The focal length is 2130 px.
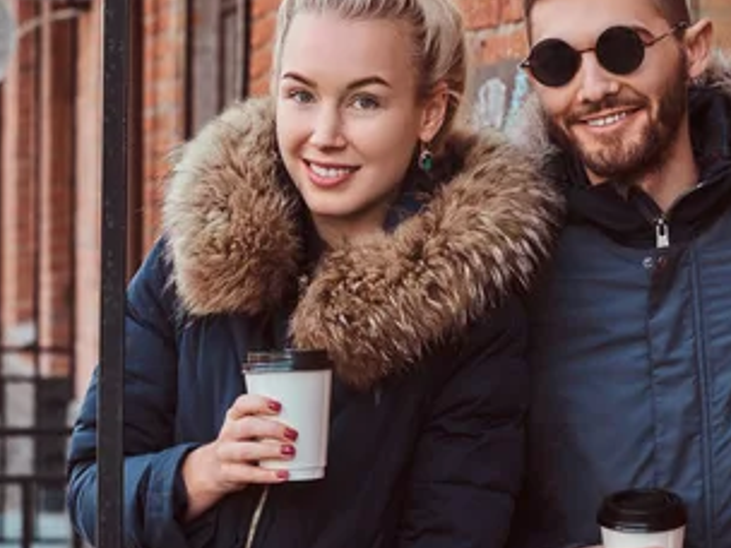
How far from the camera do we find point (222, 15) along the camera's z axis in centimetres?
795

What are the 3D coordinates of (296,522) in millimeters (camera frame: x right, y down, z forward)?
(-73, 267, 2286)

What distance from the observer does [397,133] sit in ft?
7.68

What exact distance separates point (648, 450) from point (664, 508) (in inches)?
4.3

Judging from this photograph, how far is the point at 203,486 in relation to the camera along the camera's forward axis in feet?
7.36

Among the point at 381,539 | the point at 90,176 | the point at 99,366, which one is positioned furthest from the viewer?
the point at 90,176

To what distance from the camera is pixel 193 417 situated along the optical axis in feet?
7.76

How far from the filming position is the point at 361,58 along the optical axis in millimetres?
2321

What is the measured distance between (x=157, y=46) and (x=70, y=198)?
4010 mm

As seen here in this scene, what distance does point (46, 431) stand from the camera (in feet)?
23.7

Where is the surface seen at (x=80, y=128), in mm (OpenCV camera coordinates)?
(-1773, -905, 13252)

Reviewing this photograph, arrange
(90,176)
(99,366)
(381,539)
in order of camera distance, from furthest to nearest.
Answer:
(90,176) → (381,539) → (99,366)

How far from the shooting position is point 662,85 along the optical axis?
2.32 meters

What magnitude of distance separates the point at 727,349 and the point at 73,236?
11060 millimetres

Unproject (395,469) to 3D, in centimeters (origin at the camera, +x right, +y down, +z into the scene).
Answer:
(3, 21, 230)

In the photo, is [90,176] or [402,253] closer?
[402,253]

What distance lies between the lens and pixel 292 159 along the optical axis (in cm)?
234

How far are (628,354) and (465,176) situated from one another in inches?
10.6

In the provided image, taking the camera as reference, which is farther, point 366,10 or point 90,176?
point 90,176

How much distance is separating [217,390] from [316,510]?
0.58 feet

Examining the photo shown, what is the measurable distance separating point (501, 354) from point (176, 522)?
0.39 meters

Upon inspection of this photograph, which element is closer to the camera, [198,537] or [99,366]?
[99,366]

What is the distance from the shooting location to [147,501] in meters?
2.29
